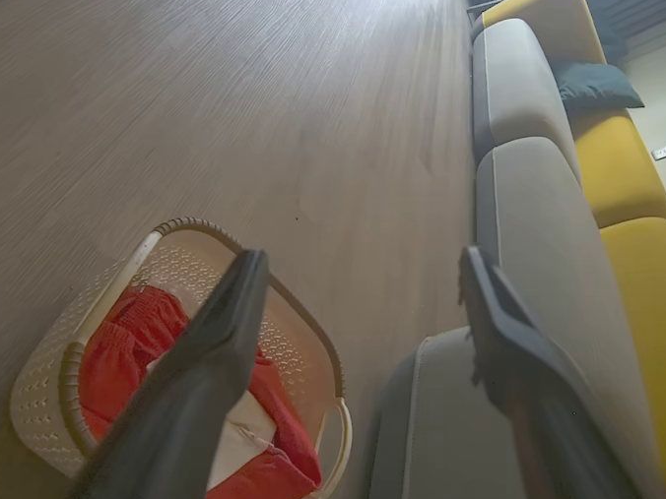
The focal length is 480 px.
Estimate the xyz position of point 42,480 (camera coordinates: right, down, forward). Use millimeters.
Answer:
(-254, 203, 459)

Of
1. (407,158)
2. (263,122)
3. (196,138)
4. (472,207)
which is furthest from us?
(472,207)

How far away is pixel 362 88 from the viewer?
1.26 meters

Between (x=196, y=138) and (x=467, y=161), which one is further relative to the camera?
(x=467, y=161)

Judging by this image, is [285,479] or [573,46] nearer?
[285,479]

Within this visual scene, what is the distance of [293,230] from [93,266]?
365mm

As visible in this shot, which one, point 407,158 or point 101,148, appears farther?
point 407,158

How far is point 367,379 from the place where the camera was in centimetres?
90.8

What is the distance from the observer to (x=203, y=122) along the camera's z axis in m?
0.75

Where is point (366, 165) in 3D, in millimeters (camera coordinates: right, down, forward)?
(78, -203, 1152)

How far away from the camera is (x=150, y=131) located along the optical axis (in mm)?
668

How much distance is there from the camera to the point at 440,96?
6.069 ft

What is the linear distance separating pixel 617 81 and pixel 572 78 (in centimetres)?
24.7

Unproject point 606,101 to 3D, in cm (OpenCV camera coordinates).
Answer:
(146.3, -79.0, 240.6)

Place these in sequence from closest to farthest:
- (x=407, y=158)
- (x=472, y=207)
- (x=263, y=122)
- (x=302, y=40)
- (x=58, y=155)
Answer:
(x=58, y=155)
(x=263, y=122)
(x=302, y=40)
(x=407, y=158)
(x=472, y=207)

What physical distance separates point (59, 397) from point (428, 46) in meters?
1.89

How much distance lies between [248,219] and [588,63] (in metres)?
2.69

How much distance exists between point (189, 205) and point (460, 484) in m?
0.52

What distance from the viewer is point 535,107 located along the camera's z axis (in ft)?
6.11

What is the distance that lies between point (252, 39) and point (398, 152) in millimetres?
553

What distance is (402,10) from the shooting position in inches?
70.20

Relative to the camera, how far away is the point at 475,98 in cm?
220.2

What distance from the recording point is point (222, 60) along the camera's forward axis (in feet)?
2.73
